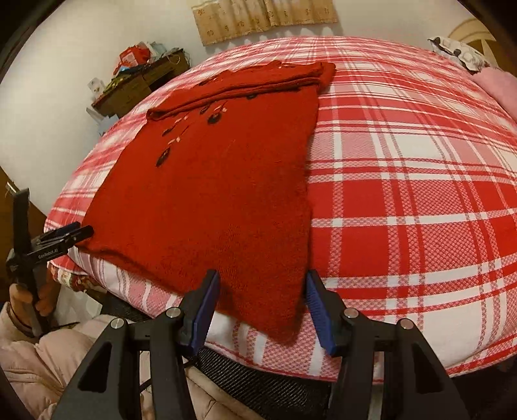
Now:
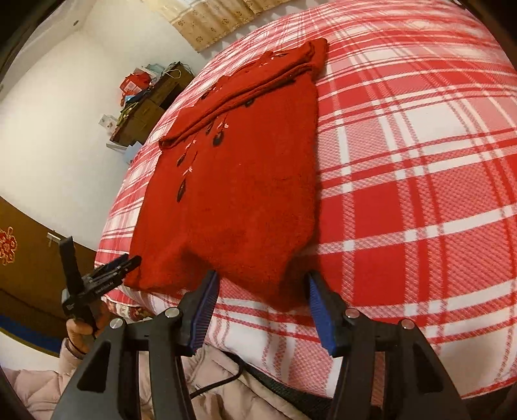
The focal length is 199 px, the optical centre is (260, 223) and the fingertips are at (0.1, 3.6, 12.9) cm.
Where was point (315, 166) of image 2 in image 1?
[309, 157]
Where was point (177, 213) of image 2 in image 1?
[154, 177]
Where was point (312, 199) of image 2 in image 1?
[304, 182]
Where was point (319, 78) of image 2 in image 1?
[322, 93]
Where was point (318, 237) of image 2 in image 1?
[308, 213]
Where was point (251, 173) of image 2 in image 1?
[245, 152]
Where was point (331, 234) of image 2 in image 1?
[320, 212]
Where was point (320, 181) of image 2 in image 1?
[314, 169]
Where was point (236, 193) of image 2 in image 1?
[226, 167]
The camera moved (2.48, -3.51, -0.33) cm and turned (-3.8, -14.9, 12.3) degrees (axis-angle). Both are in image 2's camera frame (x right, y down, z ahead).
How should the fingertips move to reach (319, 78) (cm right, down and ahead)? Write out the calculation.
Match in image 1: (322, 93)
Lens distortion: noticeable, but triangulation still works here
Corrected for the turn = (322, 93) rotated by (3.8, 14.9, -12.3) degrees = (352, 39)
Shift in y = 39 − 78 = -39 px
Pixels from centre = 39 − 223 = -184 px
Depth = (focal length × move down − pixels from centre × move ahead) ÷ shift = (199 × (-3.51) − (-184) × (-0.33)) ÷ (-39) = (-698.49 − 60.72) ÷ (-39) = -759.21 ÷ (-39) = 19.5 cm
Right of the camera ≈ 7.5 cm
Down from the camera ≈ -18.4 cm
Offset = (right, down, depth) − fingertips = (7.5, -18.4, 19.5) − (0.1, 3.6, 12.9) = (7.4, -22.0, 6.6) cm
If I closed now, would that point be between the fingertips? no
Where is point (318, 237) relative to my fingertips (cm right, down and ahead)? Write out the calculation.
Match in image 1: (308, 213)
Lens distortion: small
Corrected for the turn = (308, 213) rotated by (3.8, 14.9, -12.3) degrees = (363, 181)
Shift in y = 181 − 237 = -56 px
Pixels from centre = 181 − 223 = -42 px
Depth = (focal length × move down − pixels from centre × move ahead) ÷ shift = (199 × (-3.51) − (-42) × (-0.33)) ÷ (-56) = (-698.49 − 13.86) ÷ (-56) = -712.35 ÷ (-56) = 12.7 cm
Right of the camera = (x − centre x) × depth ÷ focal length = (318 − 260) × 12.7 ÷ 199 = 3.7 cm
Down from the camera = (y − centre y) × depth ÷ focal length = (237 − 223) × 12.7 ÷ 199 = 0.9 cm
Offset = (right, down, depth) − fingertips = (3.7, 0.9, 12.7) − (0.1, 3.6, 12.9) = (3.6, -2.7, -0.2) cm
If I closed now, would that point be between the fingertips? no
